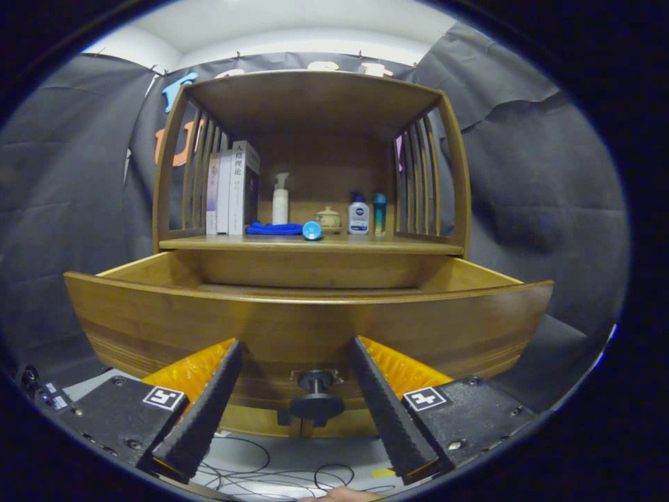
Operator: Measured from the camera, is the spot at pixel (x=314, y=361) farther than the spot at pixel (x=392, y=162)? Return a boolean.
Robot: False
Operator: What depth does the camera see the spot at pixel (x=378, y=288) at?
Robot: About 46.1 centimeters.
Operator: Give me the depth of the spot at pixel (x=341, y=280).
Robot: About 44.3 centimeters.
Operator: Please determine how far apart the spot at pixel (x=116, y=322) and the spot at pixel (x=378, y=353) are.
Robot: About 21.7 centimeters.
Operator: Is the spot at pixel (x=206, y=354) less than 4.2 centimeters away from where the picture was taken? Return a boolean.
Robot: False
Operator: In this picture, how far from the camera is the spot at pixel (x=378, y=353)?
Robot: About 12.1 centimeters.
